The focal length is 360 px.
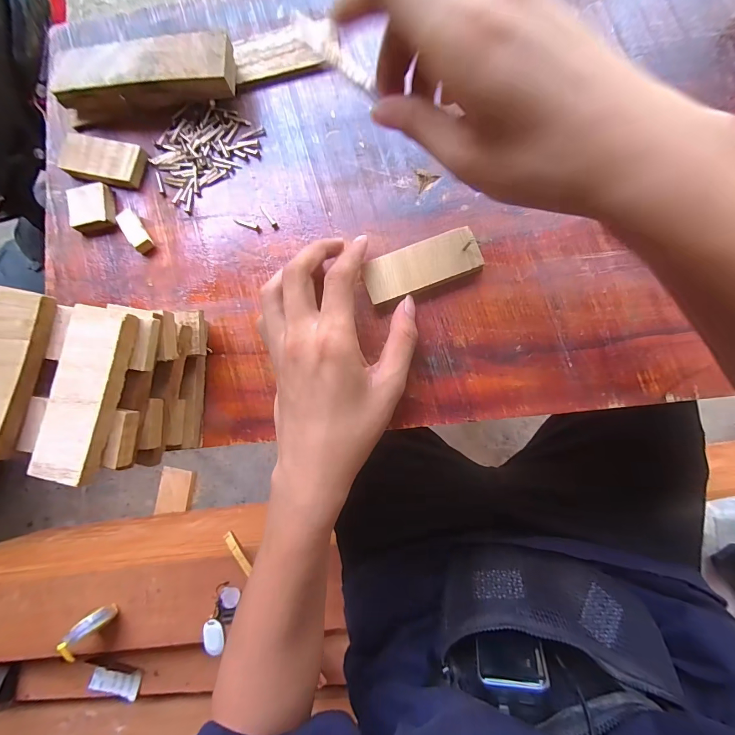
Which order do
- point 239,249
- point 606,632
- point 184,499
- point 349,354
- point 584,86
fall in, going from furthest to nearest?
1. point 184,499
2. point 606,632
3. point 239,249
4. point 349,354
5. point 584,86

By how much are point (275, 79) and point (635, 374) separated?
0.371m

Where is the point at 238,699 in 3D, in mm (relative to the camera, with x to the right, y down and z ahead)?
(-90, 231, 250)

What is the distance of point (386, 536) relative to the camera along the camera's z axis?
0.440 metres

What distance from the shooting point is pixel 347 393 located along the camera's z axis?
0.708 ft

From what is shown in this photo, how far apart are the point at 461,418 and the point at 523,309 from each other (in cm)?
9.1

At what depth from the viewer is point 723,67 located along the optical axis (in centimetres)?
26.8

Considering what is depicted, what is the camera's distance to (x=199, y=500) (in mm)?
1195

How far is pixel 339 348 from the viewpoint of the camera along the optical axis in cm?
21.1

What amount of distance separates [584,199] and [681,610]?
1.343 ft

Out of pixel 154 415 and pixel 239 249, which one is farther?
pixel 239 249

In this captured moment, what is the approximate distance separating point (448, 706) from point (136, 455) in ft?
0.946

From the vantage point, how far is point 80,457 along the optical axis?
0.195 m

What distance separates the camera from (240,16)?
323mm

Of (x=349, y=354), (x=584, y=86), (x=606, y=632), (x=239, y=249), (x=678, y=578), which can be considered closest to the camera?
(x=584, y=86)

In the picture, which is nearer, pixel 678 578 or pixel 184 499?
pixel 678 578

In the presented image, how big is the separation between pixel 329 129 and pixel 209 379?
0.736 feet

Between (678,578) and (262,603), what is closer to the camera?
(262,603)

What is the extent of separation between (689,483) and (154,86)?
26.18 inches

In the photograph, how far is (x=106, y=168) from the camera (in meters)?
0.299

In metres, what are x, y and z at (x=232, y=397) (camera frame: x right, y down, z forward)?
(-0.104, 0.023, 0.276)

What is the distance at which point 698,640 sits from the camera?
0.328 meters

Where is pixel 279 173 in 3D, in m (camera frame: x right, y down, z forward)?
(-0.072, -0.158, 0.293)
